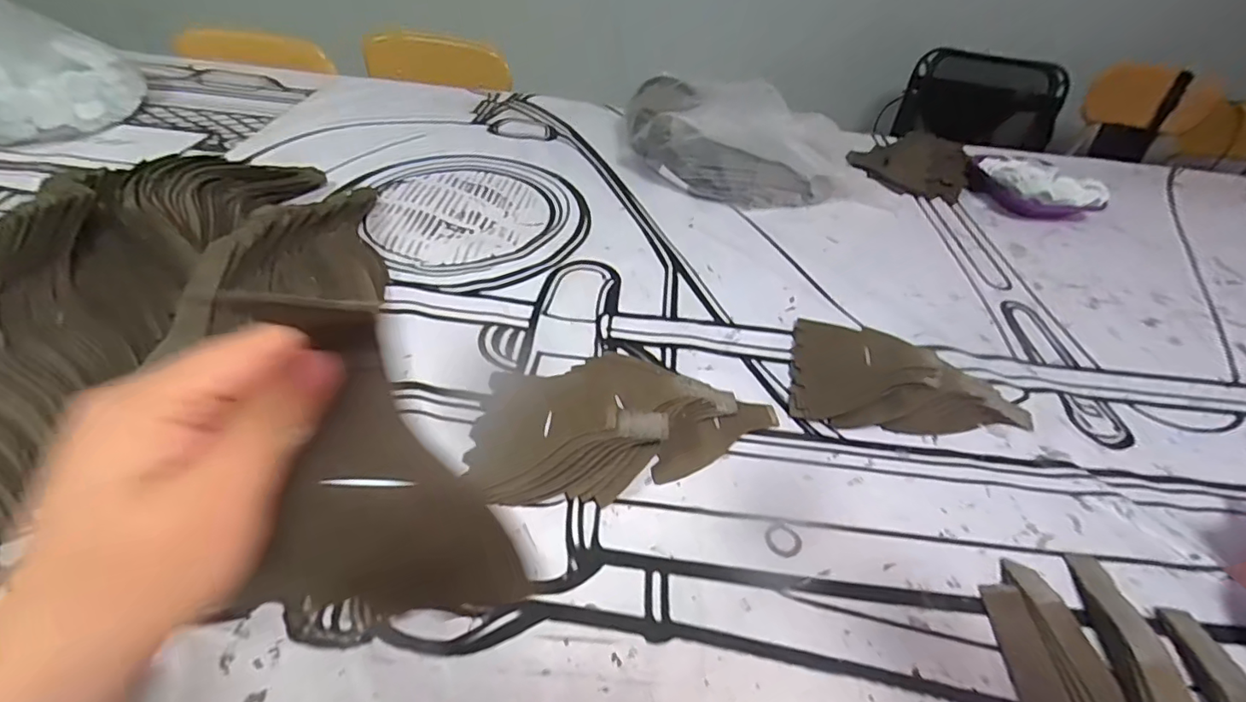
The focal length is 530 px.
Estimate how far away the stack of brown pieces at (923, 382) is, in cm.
58.8
